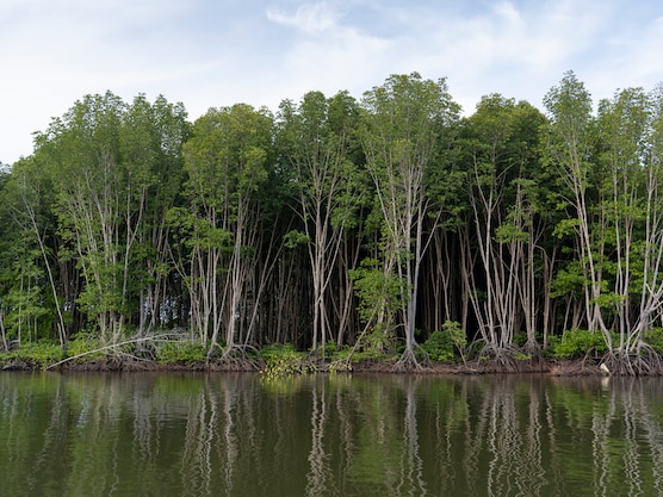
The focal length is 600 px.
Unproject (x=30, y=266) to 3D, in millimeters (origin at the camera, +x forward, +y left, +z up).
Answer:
(31441, 15555, -924)

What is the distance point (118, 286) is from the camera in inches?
1140

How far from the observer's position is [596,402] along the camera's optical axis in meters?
16.5

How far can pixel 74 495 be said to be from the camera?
745cm

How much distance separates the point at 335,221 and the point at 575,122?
11.6 metres

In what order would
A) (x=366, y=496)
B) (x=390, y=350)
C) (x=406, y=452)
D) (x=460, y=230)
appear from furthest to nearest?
(x=460, y=230), (x=390, y=350), (x=406, y=452), (x=366, y=496)

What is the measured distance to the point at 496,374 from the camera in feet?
84.6

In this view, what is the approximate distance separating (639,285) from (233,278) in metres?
19.4

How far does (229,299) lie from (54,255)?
12424mm

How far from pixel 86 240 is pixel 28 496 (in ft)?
77.2

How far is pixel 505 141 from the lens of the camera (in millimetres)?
28405

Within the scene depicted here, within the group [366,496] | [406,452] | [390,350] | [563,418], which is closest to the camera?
[366,496]

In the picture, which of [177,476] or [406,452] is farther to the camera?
[406,452]

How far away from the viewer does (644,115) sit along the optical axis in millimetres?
25386

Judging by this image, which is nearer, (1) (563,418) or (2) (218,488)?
(2) (218,488)

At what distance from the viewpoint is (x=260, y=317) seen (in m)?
35.6

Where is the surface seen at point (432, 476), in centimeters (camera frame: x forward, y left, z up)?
(834, -140, -317)

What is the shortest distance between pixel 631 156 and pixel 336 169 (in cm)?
1303

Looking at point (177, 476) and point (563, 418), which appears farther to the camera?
point (563, 418)

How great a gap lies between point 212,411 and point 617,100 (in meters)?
22.1

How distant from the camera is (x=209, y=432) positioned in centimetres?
1171

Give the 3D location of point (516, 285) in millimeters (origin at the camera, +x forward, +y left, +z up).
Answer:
(29805, -9245, -1842)

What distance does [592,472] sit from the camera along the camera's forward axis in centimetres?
858
